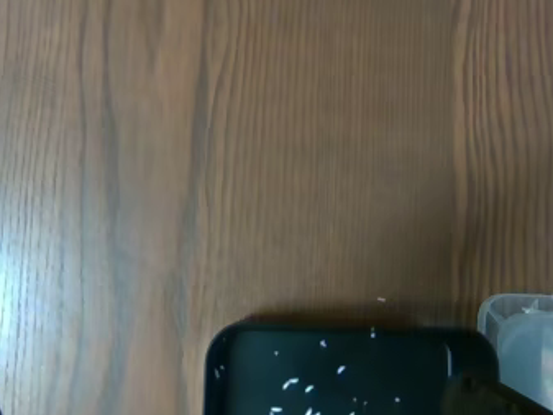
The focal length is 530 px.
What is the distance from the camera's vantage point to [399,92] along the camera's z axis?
41.1 centimetres

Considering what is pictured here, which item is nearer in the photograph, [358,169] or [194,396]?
[194,396]

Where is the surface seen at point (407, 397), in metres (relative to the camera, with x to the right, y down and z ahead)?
(0.090, 0.132, 0.378)

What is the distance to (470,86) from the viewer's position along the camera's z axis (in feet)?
1.392

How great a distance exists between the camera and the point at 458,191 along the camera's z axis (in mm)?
411

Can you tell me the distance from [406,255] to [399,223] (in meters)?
0.023

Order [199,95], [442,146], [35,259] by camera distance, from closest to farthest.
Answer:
[35,259]
[199,95]
[442,146]

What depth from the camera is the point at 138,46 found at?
0.371 meters

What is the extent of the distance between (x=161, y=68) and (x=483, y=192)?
0.254 meters

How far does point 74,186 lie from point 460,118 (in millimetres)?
287

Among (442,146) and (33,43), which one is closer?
(33,43)

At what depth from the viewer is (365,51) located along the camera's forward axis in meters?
0.409

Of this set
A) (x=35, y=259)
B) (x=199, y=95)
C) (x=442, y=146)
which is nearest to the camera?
(x=35, y=259)

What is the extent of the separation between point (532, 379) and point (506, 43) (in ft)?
0.833

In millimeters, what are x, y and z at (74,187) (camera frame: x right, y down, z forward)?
(-137, -13, 349)

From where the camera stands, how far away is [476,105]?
0.423 metres

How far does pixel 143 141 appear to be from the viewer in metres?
0.364

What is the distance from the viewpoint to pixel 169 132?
14.51 inches

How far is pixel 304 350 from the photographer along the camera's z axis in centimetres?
36.5

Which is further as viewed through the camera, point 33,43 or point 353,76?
point 353,76

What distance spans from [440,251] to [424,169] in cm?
6.1

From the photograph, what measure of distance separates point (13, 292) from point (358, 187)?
24.8 cm

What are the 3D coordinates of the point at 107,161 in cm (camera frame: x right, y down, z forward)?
(-11.6, -3.2, 35.6)
